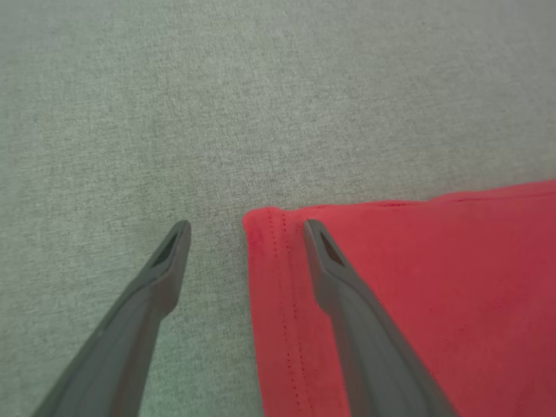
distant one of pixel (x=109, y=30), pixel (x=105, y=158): pixel (x=109, y=30)
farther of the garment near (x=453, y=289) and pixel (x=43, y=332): garment near (x=453, y=289)
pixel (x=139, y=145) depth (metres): 0.120
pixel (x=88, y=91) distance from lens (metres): 0.124
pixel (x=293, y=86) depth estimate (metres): 0.141
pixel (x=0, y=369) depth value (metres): 0.089
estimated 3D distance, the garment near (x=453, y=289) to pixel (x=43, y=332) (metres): 0.168
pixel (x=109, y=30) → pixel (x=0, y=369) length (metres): 0.163
